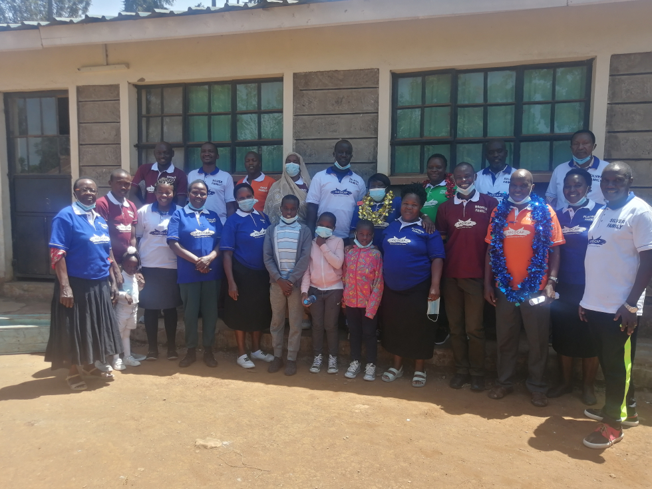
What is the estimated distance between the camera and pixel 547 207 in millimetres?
3852

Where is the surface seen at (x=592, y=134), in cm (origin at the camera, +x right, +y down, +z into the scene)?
(246, -102, 439)

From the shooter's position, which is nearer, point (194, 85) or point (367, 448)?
point (367, 448)

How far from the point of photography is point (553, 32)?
5.07 m

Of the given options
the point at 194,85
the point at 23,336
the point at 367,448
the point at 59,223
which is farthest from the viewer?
the point at 194,85

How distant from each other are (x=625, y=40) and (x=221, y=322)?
5.23 meters

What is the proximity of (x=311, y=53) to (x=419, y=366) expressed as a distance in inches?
151

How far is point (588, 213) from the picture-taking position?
12.5 ft

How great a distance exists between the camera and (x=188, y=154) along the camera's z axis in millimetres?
6383

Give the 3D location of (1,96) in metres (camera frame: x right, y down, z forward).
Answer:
(-4.56, -2.09, 6.68)

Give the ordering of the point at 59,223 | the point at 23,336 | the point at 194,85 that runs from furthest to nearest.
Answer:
1. the point at 194,85
2. the point at 23,336
3. the point at 59,223

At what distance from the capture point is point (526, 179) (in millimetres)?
3873

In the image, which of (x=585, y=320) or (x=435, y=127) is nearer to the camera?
(x=585, y=320)

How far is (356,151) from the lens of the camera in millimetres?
5676

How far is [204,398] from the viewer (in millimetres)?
3998

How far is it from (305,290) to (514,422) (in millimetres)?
2081

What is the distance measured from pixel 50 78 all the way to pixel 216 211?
339 cm

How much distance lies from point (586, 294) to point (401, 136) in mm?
2972

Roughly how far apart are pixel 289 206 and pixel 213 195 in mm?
1213

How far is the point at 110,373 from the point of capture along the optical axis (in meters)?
4.43

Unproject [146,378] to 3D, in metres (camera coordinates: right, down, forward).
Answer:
(-1.67, 1.25, 4.43)

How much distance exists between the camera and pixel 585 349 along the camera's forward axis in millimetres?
3922

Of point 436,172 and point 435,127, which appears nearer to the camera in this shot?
point 436,172
